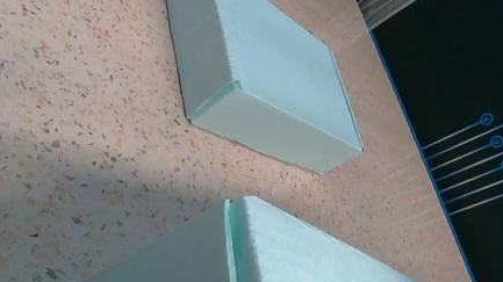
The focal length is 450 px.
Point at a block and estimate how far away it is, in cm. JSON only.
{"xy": [260, 82], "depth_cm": 26.8}
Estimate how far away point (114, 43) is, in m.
0.25
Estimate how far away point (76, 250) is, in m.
0.18
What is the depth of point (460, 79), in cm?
67.5
